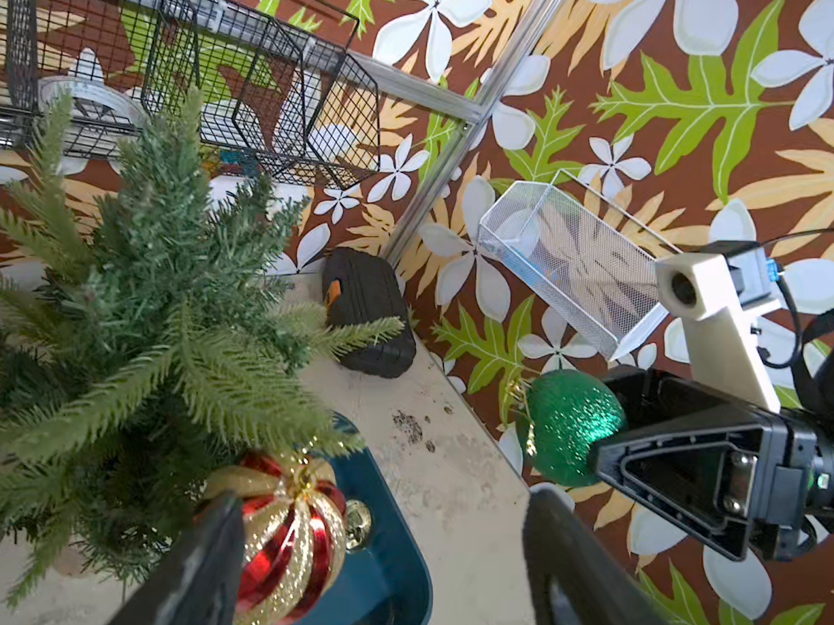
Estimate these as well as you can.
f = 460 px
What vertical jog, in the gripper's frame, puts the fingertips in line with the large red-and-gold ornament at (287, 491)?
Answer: Move the gripper 92 mm down.
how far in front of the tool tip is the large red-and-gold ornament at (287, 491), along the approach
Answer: Still 77 mm.
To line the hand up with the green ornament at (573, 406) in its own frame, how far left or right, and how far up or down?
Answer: It's 97 mm right and 83 mm down.
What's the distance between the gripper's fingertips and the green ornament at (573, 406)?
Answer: 173 mm from the fingertips.
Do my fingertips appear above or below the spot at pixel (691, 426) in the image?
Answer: In the image, the fingertips are below the spot at pixel (691, 426).
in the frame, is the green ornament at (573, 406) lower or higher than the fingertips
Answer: In the frame, the green ornament at (573, 406) appears higher than the fingertips.
